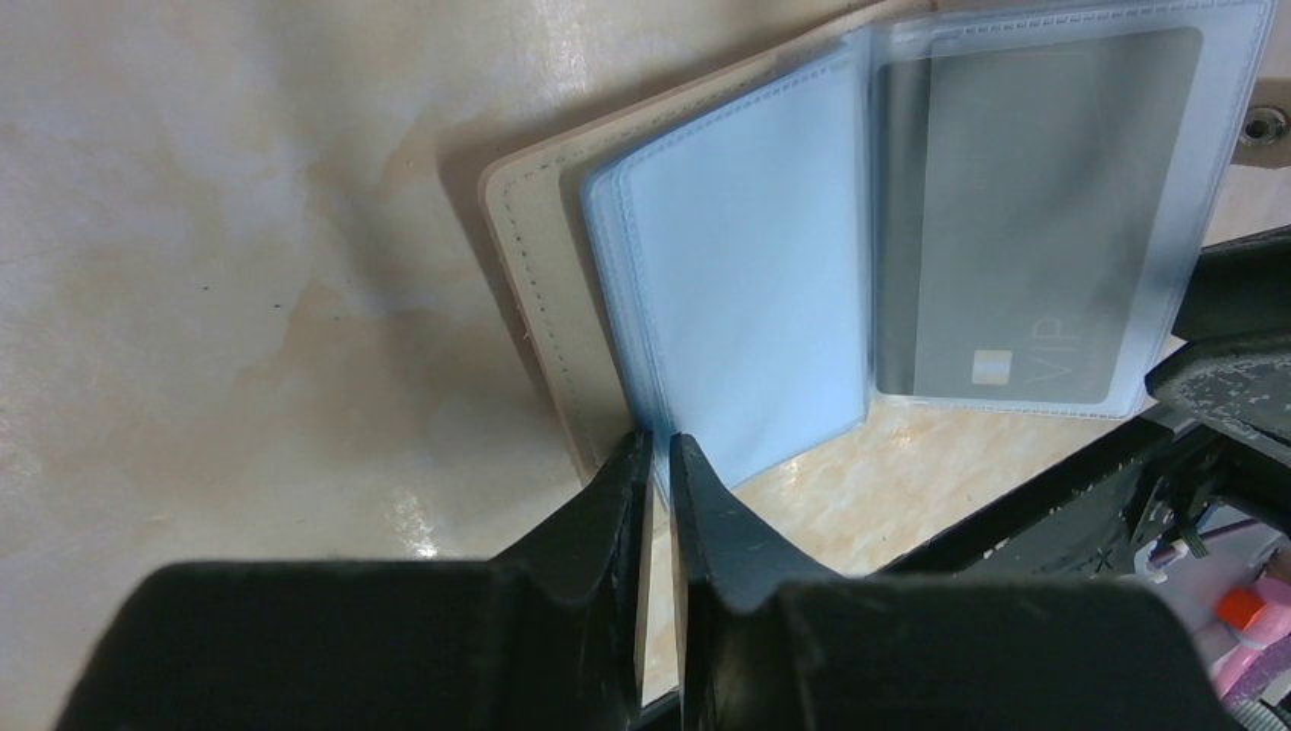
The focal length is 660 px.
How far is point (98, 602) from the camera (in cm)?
10.7
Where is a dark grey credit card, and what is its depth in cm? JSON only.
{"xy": [1028, 133], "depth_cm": 12.7}
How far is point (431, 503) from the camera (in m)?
0.132
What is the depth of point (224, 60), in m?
0.084
